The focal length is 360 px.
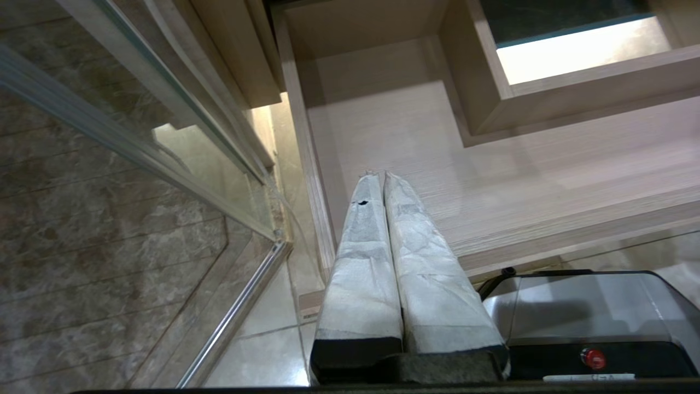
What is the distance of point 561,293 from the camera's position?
19.53 inches

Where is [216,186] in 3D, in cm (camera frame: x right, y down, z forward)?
(-15.9, -1.8, 41.7)

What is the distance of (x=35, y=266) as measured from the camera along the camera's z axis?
65.5 centimetres

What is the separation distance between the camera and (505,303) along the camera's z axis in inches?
19.68

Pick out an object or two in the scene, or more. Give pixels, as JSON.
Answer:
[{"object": "glass partition", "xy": [137, 137]}]

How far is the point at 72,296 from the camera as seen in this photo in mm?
640

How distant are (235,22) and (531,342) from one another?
571mm

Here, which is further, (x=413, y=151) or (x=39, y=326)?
(x=39, y=326)

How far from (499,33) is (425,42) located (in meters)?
0.143

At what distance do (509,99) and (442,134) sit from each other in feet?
0.399

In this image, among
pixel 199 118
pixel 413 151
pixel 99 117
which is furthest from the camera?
pixel 413 151

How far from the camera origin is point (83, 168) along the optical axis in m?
0.707

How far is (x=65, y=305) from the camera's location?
637 mm

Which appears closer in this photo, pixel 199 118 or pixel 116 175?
pixel 199 118

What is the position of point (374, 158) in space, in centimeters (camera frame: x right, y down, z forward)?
(3.6, -6.4, 52.1)

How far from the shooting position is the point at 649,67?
444mm

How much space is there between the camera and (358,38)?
527 mm

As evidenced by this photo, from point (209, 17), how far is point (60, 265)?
569 millimetres
